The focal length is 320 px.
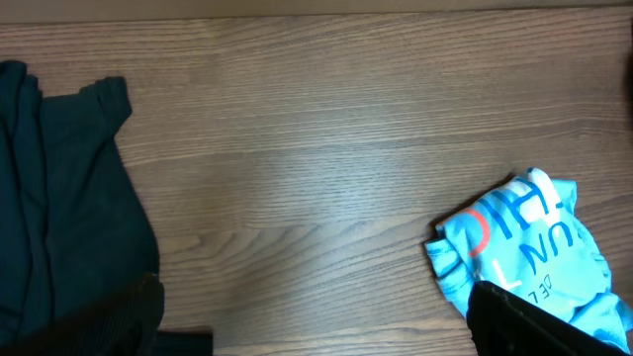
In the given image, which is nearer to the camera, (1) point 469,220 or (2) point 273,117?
(1) point 469,220

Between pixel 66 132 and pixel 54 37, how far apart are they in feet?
0.381

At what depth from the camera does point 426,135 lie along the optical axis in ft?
1.280

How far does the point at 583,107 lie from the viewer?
1.358 feet

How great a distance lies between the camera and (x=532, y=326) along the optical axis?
0.223 feet

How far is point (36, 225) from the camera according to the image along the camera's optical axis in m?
0.326

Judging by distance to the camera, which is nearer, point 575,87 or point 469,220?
point 469,220

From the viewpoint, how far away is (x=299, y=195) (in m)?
0.369

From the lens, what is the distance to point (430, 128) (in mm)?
392

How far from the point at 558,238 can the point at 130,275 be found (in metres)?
0.456

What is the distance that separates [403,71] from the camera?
0.396 meters

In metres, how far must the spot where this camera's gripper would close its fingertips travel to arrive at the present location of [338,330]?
0.297

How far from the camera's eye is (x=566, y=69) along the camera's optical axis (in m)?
0.417

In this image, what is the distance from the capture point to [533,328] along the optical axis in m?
0.068

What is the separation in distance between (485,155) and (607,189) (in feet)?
0.553

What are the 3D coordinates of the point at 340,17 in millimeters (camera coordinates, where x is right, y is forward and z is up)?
(28, 395, 199)

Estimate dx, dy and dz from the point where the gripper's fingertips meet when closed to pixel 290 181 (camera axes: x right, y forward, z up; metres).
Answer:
(-0.030, 0.274, 0.031)

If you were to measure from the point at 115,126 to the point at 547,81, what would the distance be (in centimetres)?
52.8

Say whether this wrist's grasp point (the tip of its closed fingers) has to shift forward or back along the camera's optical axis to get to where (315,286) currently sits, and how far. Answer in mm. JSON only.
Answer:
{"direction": "forward", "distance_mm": 265}

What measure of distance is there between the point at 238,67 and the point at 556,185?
0.386 meters

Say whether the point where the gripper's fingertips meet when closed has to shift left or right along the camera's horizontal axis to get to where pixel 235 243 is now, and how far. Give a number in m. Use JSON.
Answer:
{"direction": "left", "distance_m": 0.090}

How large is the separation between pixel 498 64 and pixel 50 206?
1.791 feet

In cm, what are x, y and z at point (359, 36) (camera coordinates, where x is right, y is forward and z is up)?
(5.2, 39.5, 17.6)

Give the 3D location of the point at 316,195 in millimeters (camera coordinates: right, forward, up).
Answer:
(-1, 371, -19)

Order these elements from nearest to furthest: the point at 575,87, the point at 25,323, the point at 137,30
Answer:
1. the point at 25,323
2. the point at 137,30
3. the point at 575,87

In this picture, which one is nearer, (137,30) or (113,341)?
(113,341)

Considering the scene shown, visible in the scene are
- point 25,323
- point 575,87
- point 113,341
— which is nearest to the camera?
point 113,341
